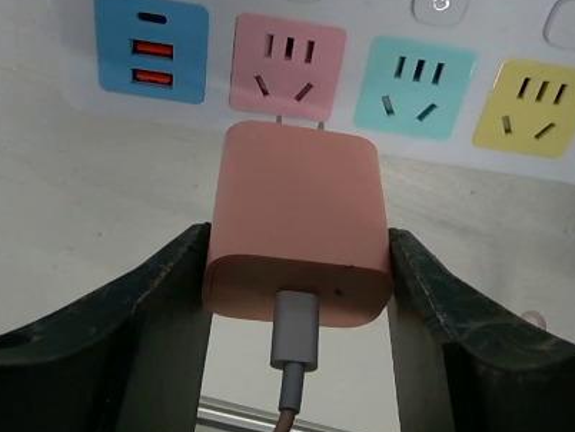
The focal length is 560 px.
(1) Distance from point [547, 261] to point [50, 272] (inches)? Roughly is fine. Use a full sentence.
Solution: Measured in 3D, the distance from point [50, 272] to point [547, 261] is 10 inches.
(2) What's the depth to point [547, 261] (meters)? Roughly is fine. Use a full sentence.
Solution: In camera coordinates, point [547, 261] has a depth of 0.26 meters.
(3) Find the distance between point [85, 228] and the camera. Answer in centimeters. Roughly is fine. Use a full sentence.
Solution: The depth of point [85, 228] is 27 centimeters.
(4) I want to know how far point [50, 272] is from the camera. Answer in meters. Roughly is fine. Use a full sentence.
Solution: Along the camera's viewing axis, point [50, 272] is 0.29 meters out.
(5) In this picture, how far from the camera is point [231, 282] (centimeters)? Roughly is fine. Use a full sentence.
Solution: Point [231, 282] sits 13 centimeters from the camera.
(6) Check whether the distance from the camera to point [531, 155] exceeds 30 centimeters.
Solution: no
